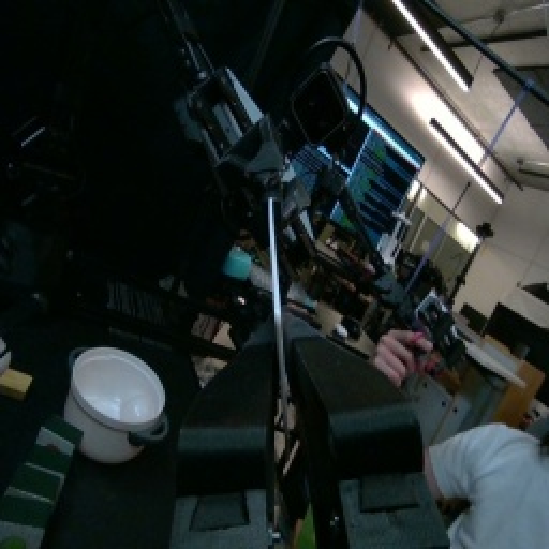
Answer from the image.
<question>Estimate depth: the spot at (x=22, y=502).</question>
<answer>I'd estimate 10.7 inches.</answer>
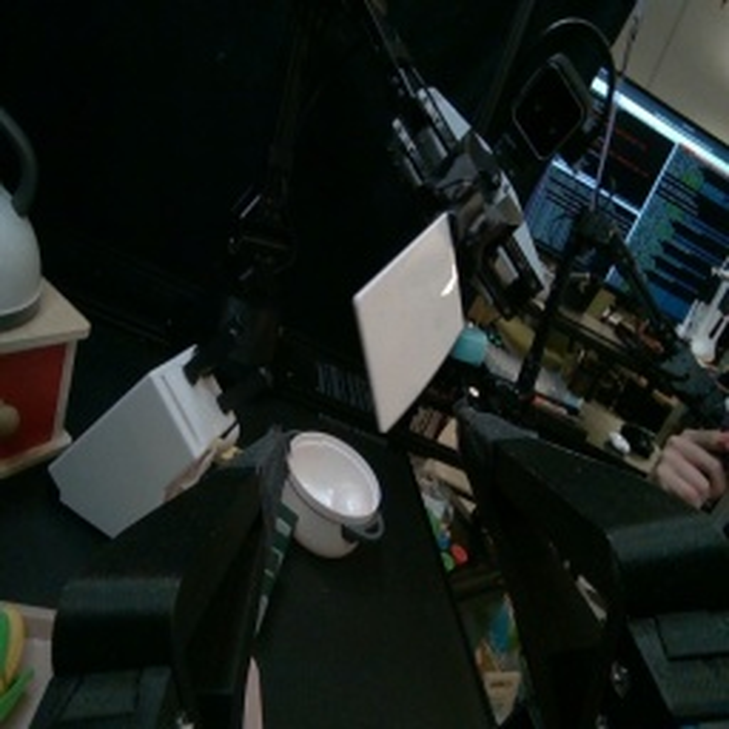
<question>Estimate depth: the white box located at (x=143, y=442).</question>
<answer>I'd estimate 14.1 inches.</answer>
